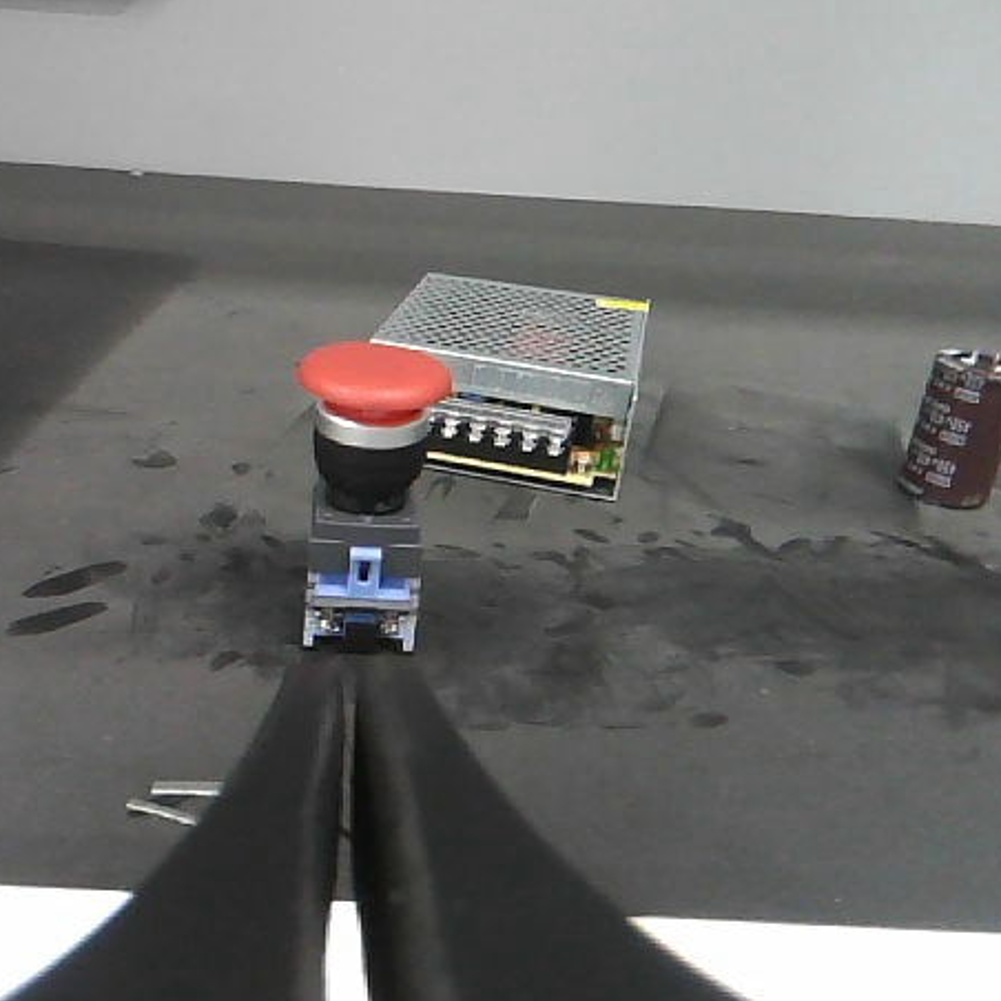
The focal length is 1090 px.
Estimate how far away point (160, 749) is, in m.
0.25
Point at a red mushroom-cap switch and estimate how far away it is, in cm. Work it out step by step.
Location: (366, 382)
Opposite edges: (302, 383), (450, 383)
Size in pixels = 450 - 302 = 148 px
Actual size: about 3.7 cm
Distance from the camera = focal length * actual size / size in pixels = 1090 * 3.7 / 148 = 27.2 cm
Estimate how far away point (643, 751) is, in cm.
26.2
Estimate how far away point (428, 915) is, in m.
0.07
